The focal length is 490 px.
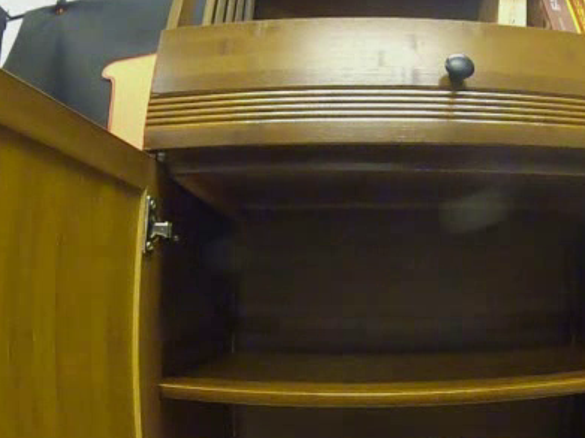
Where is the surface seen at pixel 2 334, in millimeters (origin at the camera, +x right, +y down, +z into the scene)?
(-163, 70, 225)

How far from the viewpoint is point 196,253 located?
0.54 metres

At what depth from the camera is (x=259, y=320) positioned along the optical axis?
2.344 ft

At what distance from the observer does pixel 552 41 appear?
40.8cm

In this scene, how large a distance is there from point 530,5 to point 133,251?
65.0cm

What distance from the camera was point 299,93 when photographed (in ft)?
1.38

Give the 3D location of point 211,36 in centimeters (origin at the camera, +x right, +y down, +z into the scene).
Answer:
(-8.4, -21.3, 45.4)

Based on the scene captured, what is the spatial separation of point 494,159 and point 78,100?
97.9 cm

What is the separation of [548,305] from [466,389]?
1.389 ft

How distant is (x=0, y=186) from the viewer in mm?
231

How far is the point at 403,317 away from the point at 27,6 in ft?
4.73

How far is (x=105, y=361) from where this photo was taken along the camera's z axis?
0.33 m

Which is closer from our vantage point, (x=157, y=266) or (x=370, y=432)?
(x=157, y=266)

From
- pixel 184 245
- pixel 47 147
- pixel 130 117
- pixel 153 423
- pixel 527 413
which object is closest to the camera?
pixel 47 147

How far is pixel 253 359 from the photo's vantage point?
23.78 inches

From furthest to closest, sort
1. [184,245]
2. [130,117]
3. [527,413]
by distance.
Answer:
[130,117] → [527,413] → [184,245]

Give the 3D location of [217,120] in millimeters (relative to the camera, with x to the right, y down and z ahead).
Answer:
(-68, -102, 422)

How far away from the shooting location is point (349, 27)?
0.44 metres

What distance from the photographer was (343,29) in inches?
17.24

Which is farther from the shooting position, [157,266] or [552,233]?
[552,233]

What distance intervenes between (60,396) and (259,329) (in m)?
0.46

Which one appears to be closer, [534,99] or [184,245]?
[534,99]

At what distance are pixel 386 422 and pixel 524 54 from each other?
2.033ft
